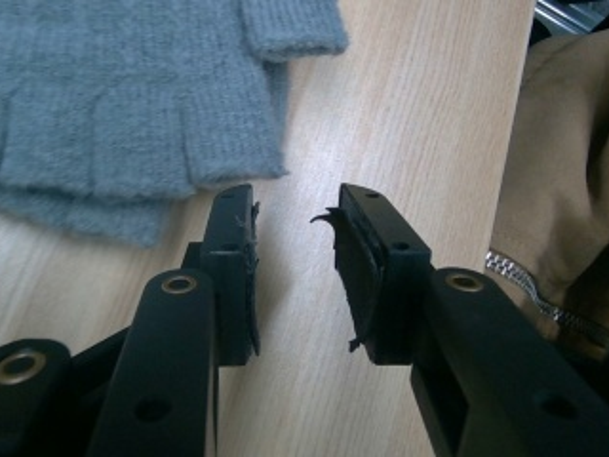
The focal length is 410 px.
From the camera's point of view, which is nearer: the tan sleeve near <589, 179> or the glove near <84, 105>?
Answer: That would be the glove.
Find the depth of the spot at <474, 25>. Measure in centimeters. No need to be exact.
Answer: The spot at <474, 25> sits about 17 centimeters away.
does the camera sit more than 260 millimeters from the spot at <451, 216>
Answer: No.
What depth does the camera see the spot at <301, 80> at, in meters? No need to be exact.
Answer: The depth is 0.14 meters.
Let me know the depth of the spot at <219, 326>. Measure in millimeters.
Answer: Maybe 77 millimeters.
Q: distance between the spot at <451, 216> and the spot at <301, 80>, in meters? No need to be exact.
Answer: ~0.07 meters
